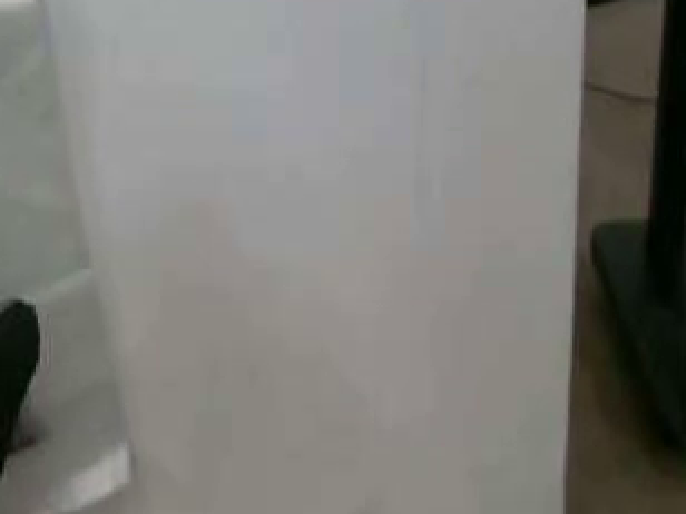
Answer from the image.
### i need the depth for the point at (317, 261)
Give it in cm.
52.0 cm

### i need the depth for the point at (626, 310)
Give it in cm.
102.5 cm

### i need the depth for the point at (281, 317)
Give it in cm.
52.3 cm

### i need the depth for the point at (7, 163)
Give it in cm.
43.1 cm

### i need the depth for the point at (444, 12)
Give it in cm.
50.0 cm

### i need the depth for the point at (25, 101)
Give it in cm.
42.6 cm

